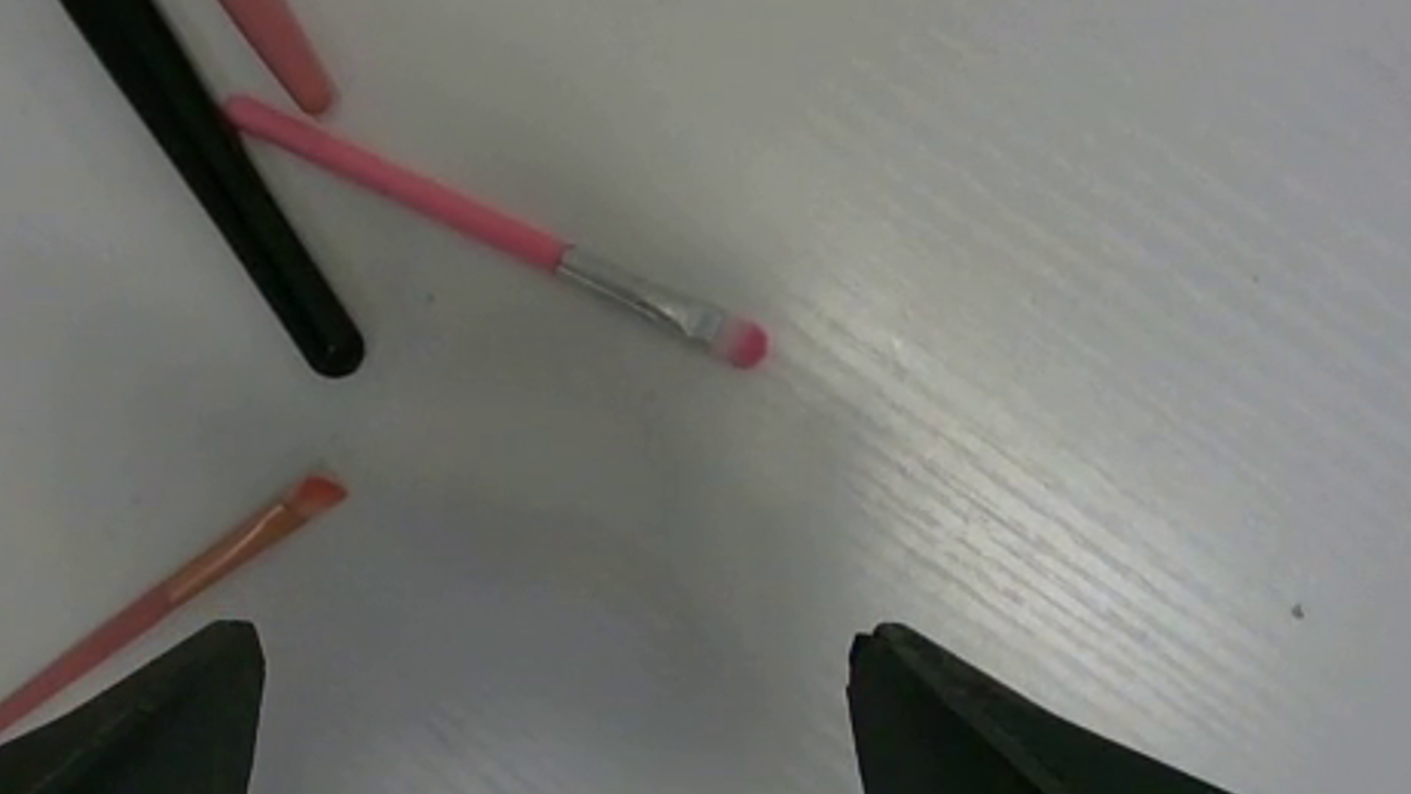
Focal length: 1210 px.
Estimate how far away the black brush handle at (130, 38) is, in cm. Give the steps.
Physical size: about 1.3 cm
Edges: (98, 60), (162, 18)
Size in pixels = sqrt((162 - 98)^2 + (60 - 18)^2) = 77 px
Distance = focal length * physical size / size in pixels = 1210 * 1.3 / 77 = 20.4 cm
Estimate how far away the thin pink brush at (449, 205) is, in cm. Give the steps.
Physical size: about 10.4 cm
Edges: (228, 100), (763, 354)
Size in pixels = sqrt((763 - 228)^2 + (354 - 100)^2) = 592 px
Distance = focal length * physical size / size in pixels = 1210 * 10.4 / 592 = 21.3 cm
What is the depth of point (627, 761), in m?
0.221
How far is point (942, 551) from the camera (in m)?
0.211
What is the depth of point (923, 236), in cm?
20.6
